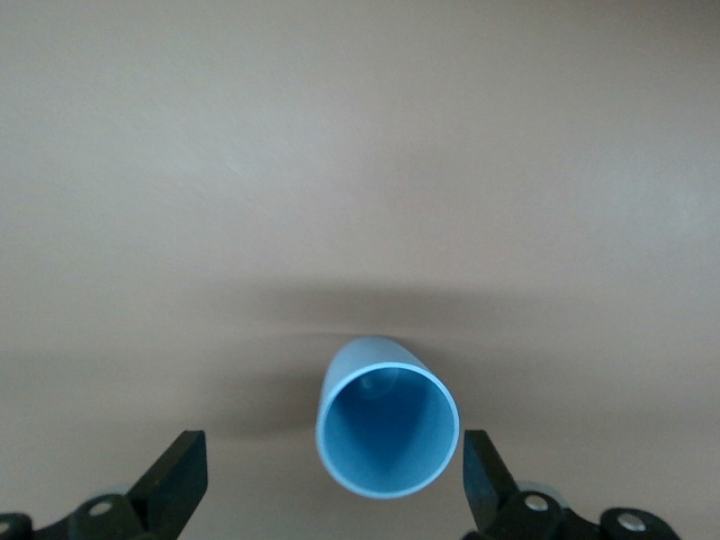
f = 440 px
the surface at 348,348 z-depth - 32 cm
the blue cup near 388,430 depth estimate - 30 cm
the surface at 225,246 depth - 32 cm
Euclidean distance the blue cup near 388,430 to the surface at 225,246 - 18 cm
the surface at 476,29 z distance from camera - 31 cm
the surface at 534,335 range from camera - 35 cm
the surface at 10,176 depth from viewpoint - 30 cm
